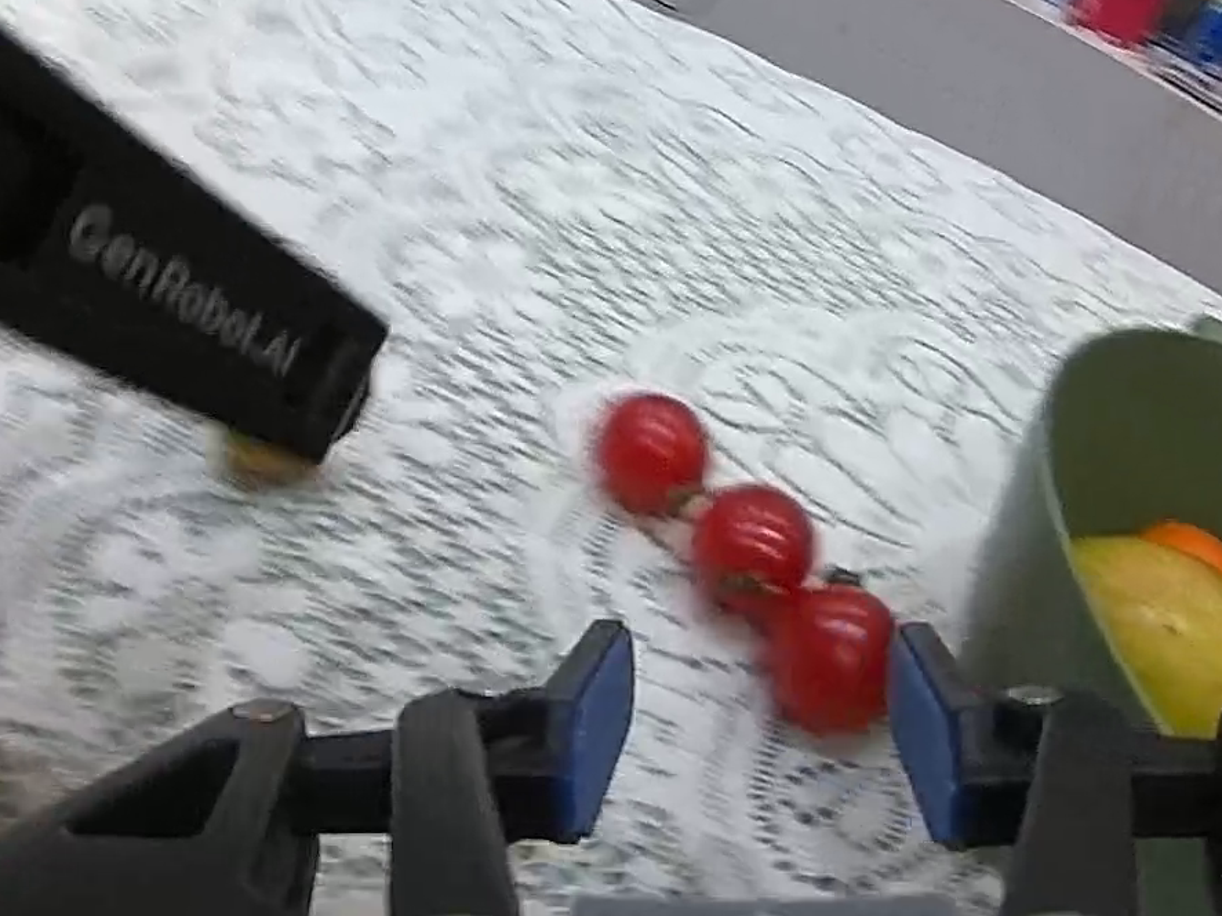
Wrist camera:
Taking image rows numbered from the top, is the row of the red tomato seen at 829,639 minus the row of the cherry tomato seen at 653,451 positive or negative?
Answer: positive
Turn this picture through a full turn: is the red tomato seen at 829,639 then on the right or left of it?
Answer: right
